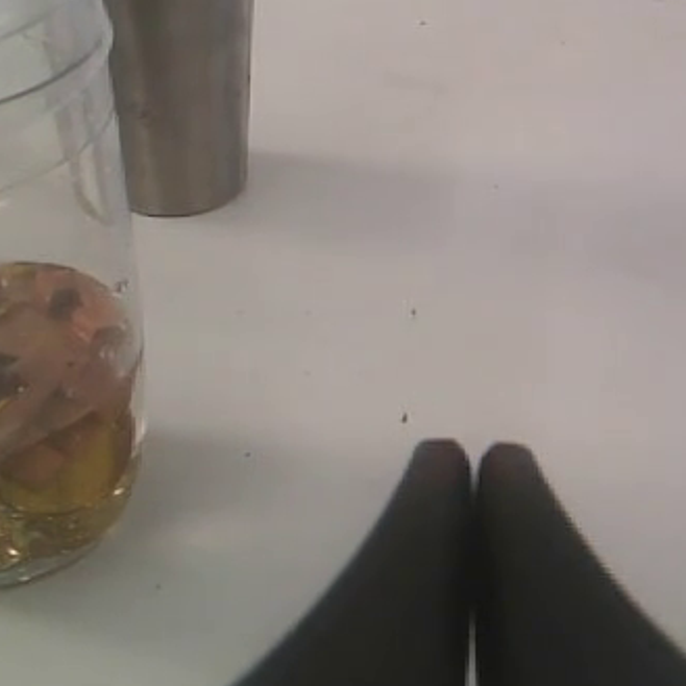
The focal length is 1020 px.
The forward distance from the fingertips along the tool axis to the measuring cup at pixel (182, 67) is 30 centimeters.
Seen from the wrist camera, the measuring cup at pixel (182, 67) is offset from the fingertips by 11 centimeters to the left.
